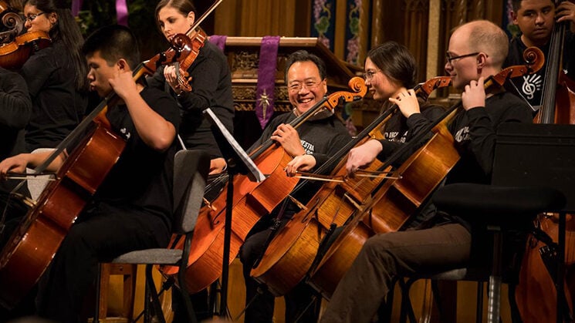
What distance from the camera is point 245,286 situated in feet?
26.9

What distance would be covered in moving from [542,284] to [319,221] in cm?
99

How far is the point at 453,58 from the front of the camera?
20.2ft

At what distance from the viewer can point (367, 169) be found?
6.77 m

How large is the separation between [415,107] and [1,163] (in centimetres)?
171

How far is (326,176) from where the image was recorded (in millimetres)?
6344

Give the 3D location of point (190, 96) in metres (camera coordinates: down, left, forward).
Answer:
(-0.29, 0.43, 7.86)

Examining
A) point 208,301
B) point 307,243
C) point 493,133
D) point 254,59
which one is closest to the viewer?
point 493,133

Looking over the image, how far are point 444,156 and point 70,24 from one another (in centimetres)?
303

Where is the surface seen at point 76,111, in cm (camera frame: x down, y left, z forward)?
(-24, 100, 845)

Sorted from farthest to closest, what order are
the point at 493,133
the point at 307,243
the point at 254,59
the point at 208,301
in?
the point at 254,59 → the point at 208,301 → the point at 307,243 → the point at 493,133

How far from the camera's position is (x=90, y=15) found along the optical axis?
13102mm

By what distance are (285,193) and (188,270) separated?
624 mm

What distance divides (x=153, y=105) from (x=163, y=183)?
28 centimetres

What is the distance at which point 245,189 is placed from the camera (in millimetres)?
7156

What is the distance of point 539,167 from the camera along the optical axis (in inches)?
201

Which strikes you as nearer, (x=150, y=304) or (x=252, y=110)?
(x=150, y=304)

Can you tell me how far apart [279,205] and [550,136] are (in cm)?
296

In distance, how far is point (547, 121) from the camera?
20.0ft

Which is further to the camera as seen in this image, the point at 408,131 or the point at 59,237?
the point at 408,131

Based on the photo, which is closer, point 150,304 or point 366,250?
point 366,250

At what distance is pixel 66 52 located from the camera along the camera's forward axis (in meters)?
8.29

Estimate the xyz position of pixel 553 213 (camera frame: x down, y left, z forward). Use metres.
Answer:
(0.18, -0.92, 6.18)
